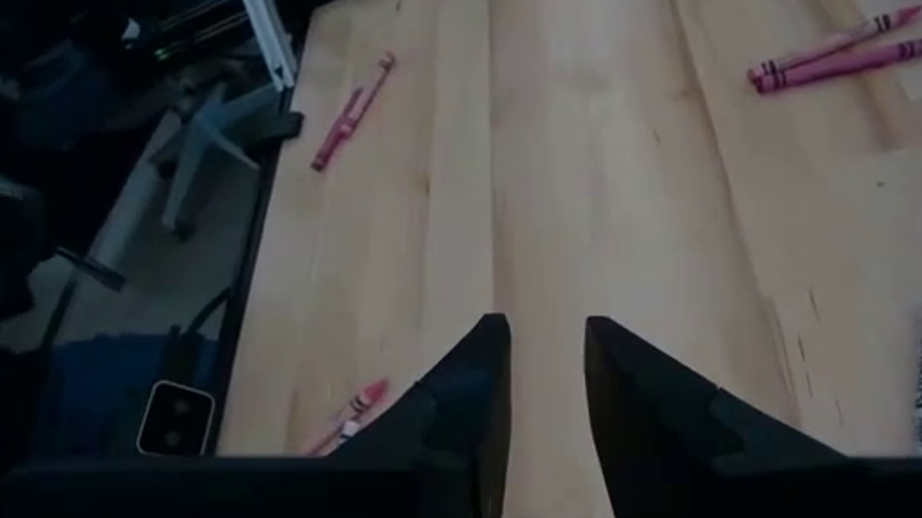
1. In this photo, is the magenta crayon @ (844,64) on the right or the left side of the gripper?
Options: left | right
right
2. As seen in this image, should the gripper go up or down to move away from the magenta crayon?
Options: down | up
down
